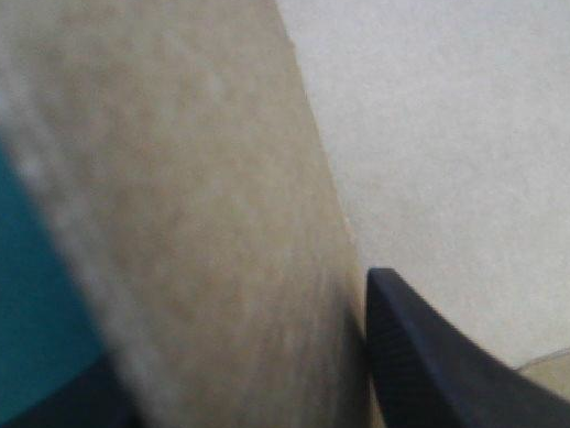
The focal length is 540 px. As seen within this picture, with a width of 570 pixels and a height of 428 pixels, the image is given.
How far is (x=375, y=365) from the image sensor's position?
11.2 centimetres

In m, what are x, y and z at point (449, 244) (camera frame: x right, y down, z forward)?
(0.048, 0.009, 0.163)

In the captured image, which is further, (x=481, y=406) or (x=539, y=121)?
(x=539, y=121)

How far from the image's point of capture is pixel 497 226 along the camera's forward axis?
16.2 centimetres

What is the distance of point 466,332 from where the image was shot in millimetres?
174

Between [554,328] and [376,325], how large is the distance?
0.10m

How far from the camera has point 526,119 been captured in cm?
15.2

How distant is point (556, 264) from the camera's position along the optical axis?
0.550ft

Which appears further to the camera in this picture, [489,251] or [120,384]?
[489,251]

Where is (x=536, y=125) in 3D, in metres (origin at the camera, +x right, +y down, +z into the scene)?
(0.070, -0.025, 0.152)

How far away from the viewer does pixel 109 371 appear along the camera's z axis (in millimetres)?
82

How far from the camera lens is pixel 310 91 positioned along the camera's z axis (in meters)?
0.14

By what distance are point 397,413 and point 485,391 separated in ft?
0.09

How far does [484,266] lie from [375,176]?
0.145 feet

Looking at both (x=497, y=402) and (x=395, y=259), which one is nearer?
(x=497, y=402)

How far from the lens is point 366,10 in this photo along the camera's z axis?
139 millimetres

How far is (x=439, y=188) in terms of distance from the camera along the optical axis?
15.6cm

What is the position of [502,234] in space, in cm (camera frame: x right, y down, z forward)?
(6.4, 0.6, 16.3)

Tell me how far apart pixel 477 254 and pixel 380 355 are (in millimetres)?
70

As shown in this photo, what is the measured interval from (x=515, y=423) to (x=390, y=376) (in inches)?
1.46
